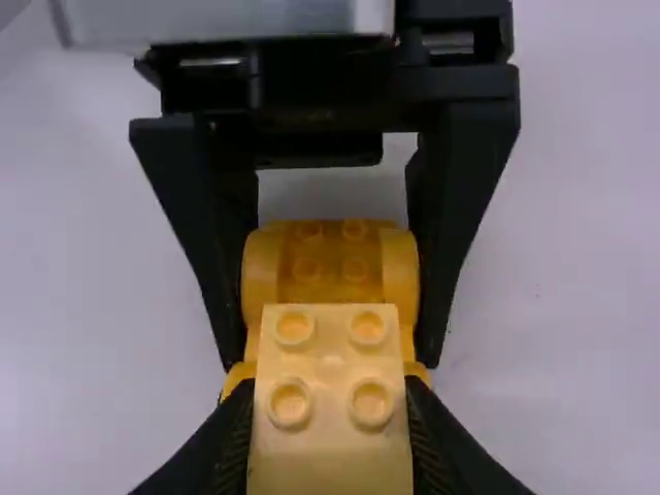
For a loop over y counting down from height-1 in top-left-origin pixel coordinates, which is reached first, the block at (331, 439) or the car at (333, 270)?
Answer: the block
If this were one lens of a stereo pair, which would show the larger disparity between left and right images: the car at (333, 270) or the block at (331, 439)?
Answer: the block
